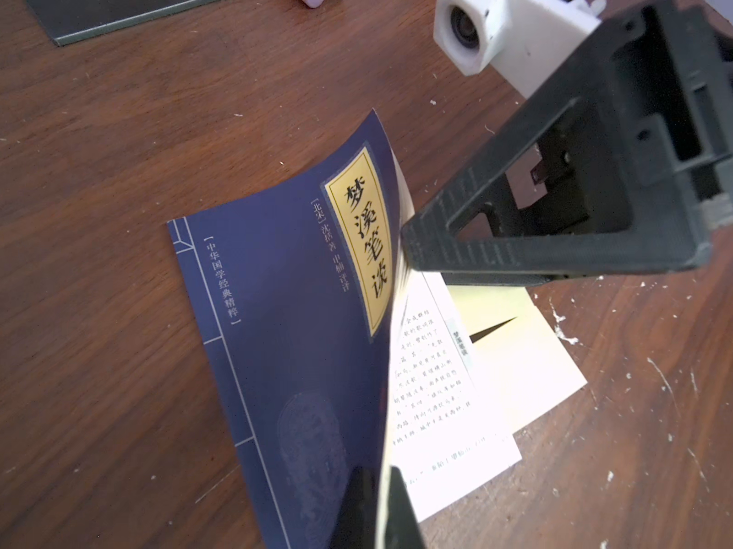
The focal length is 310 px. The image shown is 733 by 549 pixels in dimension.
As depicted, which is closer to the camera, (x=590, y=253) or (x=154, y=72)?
(x=590, y=253)

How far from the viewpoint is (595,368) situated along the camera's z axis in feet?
0.639

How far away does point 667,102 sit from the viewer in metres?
0.085

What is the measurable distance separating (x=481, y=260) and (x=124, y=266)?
17.6cm

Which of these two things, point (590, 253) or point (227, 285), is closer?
point (590, 253)

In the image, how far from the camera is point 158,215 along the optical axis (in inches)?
6.97

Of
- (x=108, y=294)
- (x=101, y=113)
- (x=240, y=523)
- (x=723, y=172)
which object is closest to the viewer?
(x=723, y=172)

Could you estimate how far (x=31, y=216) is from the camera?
6.55 inches

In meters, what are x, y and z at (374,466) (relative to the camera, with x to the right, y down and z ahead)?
(0.002, 0.050, 0.084)

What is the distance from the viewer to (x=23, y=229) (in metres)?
0.163

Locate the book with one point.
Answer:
(300,304)

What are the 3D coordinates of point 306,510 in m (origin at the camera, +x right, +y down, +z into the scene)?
(-0.027, 0.101, 0.137)

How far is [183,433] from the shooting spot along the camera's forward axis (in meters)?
0.145

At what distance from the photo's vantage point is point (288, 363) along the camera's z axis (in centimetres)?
15.7

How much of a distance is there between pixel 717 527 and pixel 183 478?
1.020 feet

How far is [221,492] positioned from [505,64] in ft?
0.716

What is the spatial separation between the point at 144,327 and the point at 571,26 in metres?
0.219

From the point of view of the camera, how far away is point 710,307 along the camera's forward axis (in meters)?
0.229
